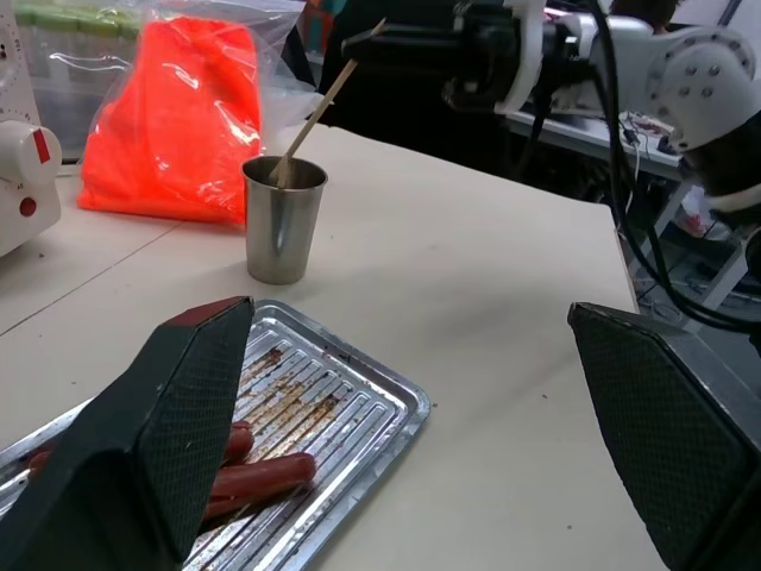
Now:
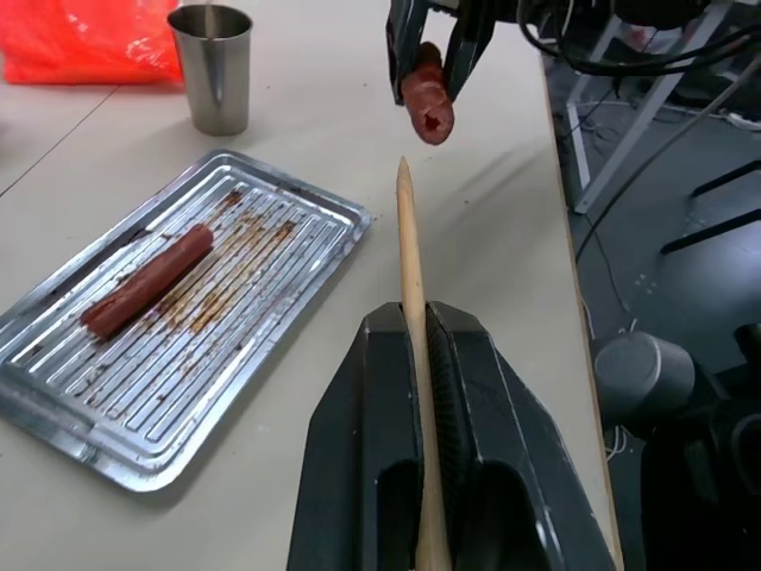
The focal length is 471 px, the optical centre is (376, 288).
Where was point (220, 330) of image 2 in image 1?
[213, 548]
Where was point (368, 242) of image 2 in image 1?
[422, 435]
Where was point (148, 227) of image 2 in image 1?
hidden
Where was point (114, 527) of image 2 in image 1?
out of view
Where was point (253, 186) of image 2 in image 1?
[297, 345]
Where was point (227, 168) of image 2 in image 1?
[272, 321]
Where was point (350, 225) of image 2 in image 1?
[403, 411]
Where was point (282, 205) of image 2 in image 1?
[326, 374]
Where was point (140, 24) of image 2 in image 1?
[218, 168]
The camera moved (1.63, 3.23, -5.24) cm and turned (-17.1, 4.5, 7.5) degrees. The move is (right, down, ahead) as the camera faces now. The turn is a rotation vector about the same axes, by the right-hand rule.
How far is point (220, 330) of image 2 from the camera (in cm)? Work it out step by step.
In image 1: (213, 548)
Lens distortion: small
Corrected for the turn = (213, 548) rotated by (17.1, -4.5, -7.5) degrees = (215, 410)
Disparity in y = 410 − 330 = 80 px
Pixels from centre = 410 − 288 = 122 px
Depth = (focal length × move down − pixels from centre × move ahead) / disparity = (471 × 3.23 − 122 × (-5.24)) / 80 = (1521.33 − (-639.28)) / 80 = 2160.61 / 80 = 27.0 cm
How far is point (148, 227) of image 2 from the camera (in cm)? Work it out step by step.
In image 1: hidden, so can't triangulate
Depth by eye ≈ 31.5 cm
